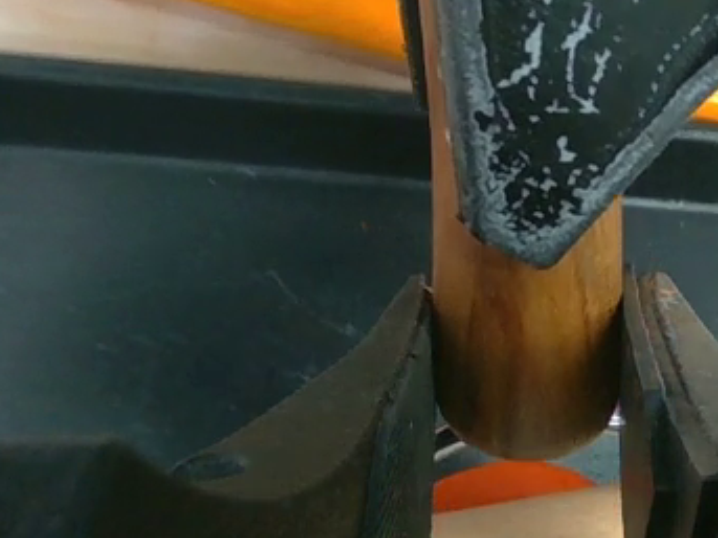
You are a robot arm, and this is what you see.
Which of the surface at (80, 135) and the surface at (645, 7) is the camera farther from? The surface at (80, 135)
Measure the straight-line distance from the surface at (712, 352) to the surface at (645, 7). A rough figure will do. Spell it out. Four centimetres
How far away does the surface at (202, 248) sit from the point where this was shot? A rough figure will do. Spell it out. Twenty-four centimetres
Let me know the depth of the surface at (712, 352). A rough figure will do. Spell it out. Ten centimetres
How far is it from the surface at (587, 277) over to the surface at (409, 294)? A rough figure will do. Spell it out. Three centimetres
